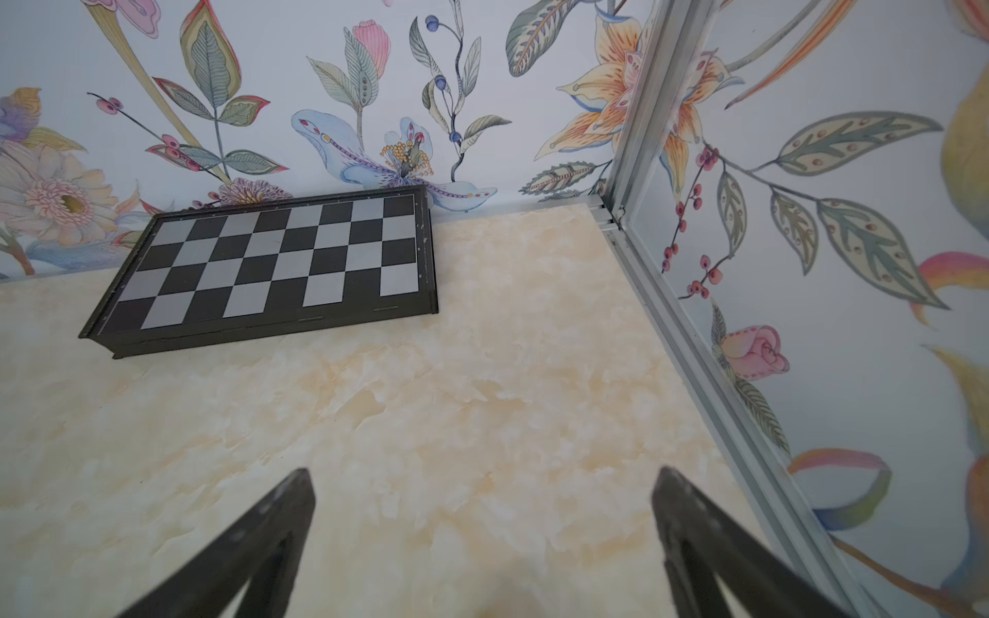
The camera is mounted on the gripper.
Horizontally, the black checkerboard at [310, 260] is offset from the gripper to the left.
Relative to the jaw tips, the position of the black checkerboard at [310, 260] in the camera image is higher.
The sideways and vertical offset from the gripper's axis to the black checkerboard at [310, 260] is 17.7 centimeters left and 3.8 centimeters down.
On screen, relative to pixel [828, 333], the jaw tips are lower.
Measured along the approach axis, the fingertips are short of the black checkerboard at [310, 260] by 26.5 centimeters.
